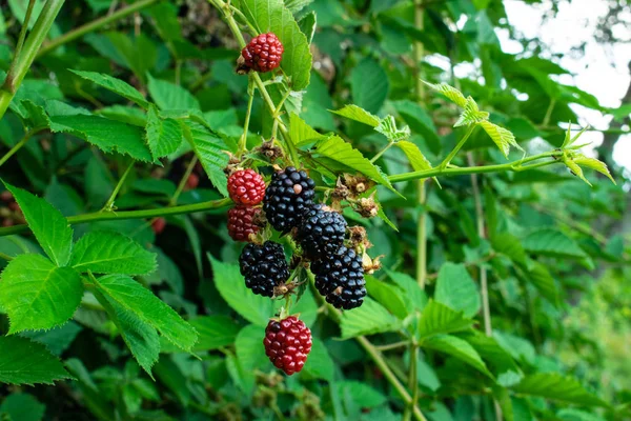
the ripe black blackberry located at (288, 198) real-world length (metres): 0.023
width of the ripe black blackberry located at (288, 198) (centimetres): 1.6
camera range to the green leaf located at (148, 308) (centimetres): 35.0
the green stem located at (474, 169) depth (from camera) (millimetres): 361
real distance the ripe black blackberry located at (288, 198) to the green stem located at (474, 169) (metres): 0.071
